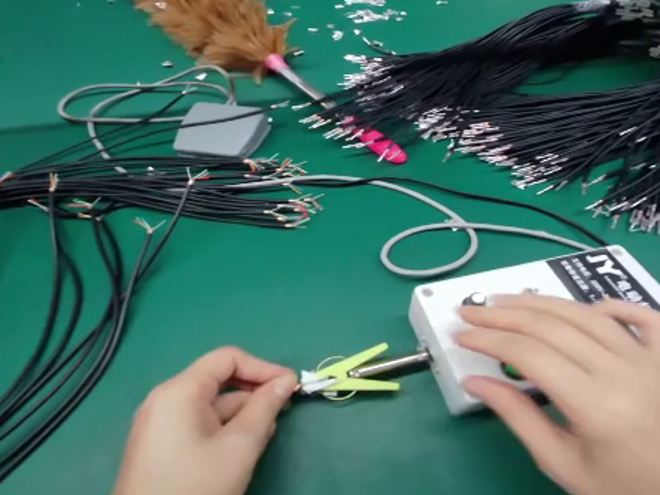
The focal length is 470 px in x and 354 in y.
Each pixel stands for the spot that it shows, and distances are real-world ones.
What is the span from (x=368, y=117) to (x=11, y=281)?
35.6 centimetres

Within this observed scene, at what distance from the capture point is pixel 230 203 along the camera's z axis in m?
0.42

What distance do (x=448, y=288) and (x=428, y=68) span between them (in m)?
0.38

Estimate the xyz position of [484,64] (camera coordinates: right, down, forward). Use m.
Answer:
(0.188, -0.294, 0.511)

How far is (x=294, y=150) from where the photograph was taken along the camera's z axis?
18.50 inches

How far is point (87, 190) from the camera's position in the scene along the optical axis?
43.2 cm

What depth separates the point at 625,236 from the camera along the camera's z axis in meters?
0.39

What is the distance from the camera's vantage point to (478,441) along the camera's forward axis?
31.1cm

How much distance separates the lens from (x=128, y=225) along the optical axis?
16.90 inches

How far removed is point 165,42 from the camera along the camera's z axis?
628 mm

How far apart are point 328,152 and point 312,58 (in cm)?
24.6

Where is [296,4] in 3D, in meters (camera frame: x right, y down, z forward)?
(-0.060, -0.539, 0.704)

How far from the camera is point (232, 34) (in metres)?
0.54

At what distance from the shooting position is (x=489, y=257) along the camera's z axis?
38.2cm

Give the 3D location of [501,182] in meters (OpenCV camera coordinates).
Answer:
(0.167, -0.083, 0.436)

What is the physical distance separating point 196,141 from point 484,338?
0.36 m
